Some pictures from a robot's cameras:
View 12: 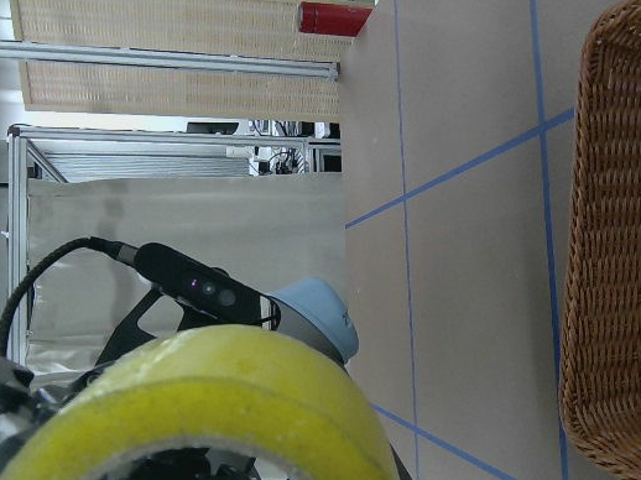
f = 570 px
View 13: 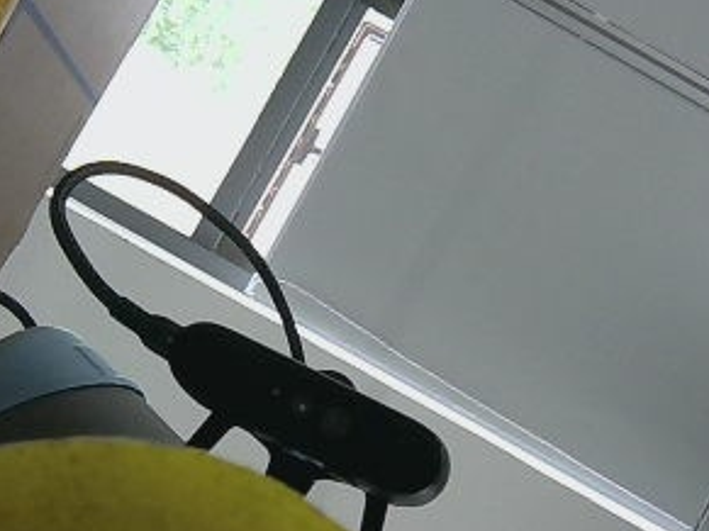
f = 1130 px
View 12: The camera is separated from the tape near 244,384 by 10.8 cm.
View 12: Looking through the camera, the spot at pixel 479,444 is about 75.0 cm away.
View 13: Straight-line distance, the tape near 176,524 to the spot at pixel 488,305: 249.0 cm.
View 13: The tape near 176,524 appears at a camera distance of 11.4 cm.
